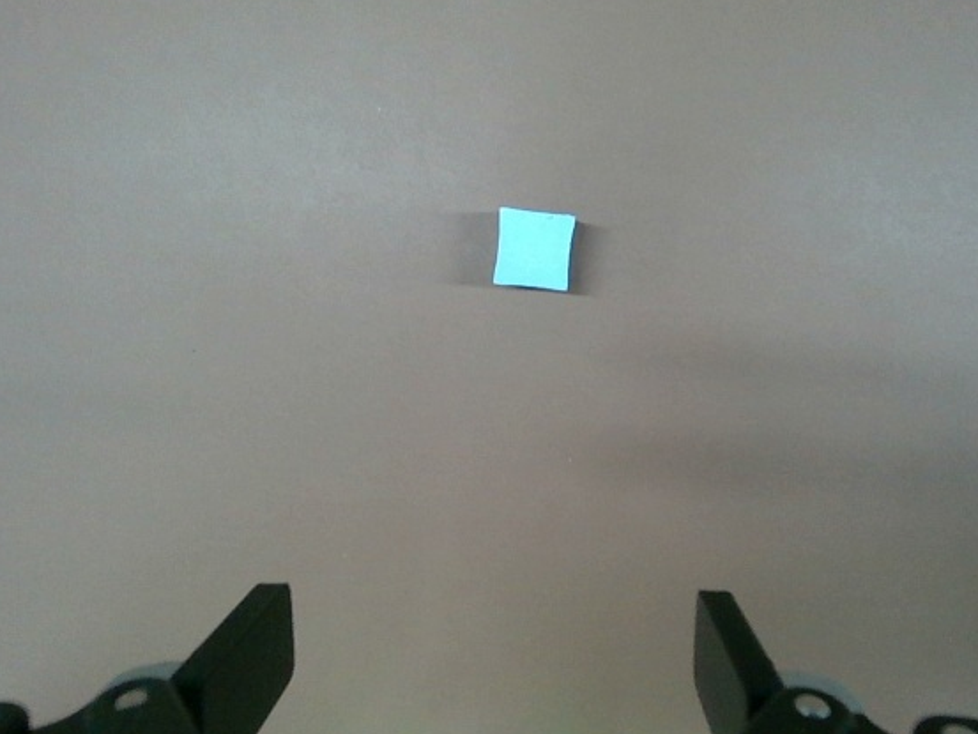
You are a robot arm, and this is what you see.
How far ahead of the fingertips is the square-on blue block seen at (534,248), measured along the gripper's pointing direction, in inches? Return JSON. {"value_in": 15.4}
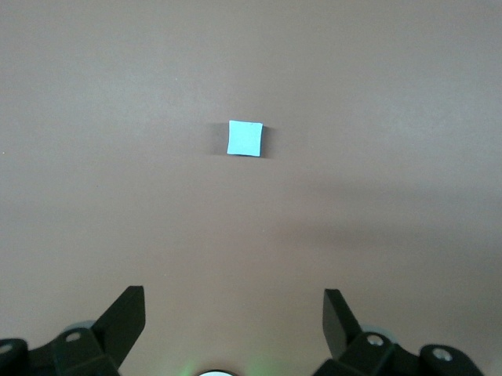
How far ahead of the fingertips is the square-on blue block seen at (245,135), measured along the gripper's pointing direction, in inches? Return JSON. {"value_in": 15.7}
